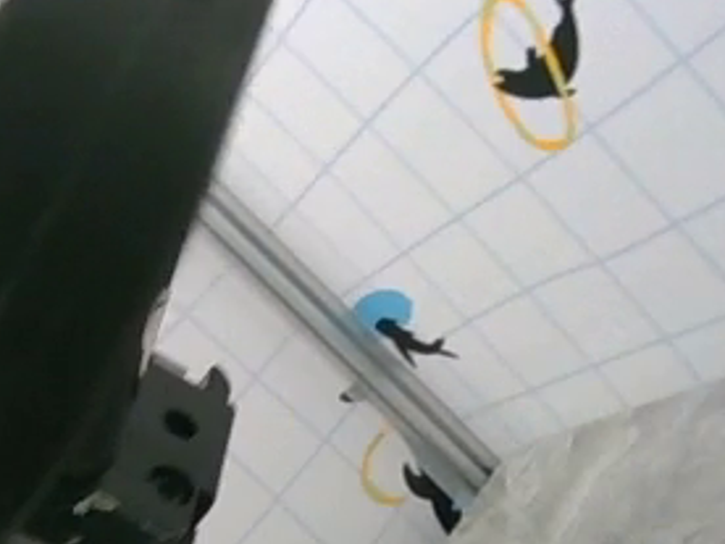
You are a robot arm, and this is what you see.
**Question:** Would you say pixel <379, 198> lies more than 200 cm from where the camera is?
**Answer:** Nope

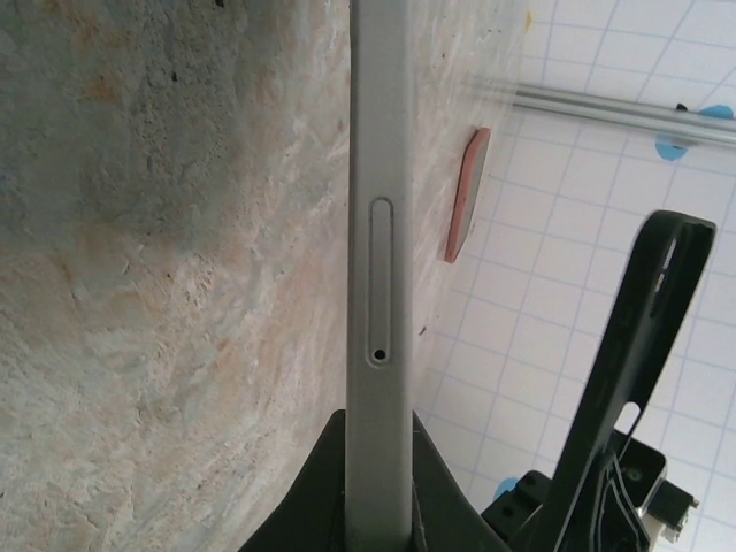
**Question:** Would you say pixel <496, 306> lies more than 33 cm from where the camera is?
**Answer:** Yep

